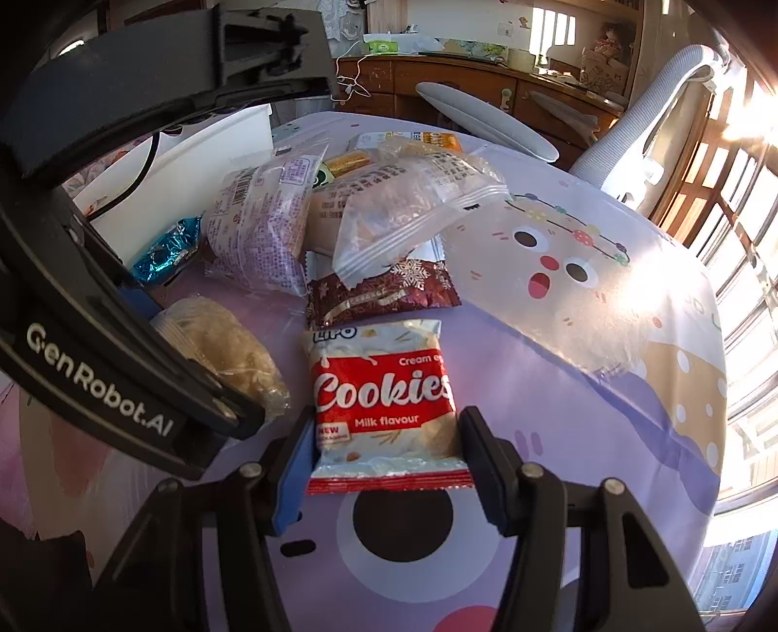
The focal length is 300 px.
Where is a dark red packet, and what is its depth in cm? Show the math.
Location: (380, 292)
Edge pixels: (309, 290), (453, 288)
Span in pixels = √((453 − 309)² + (290 − 288)²) = 144 px
True span ≈ 7.9 cm
Distance from the camera = focal length × true span ÷ span in pixels = 300 × 7.9 ÷ 144 = 16.5 cm
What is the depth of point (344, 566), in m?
0.093
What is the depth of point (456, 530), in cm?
10.0
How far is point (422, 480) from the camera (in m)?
0.105
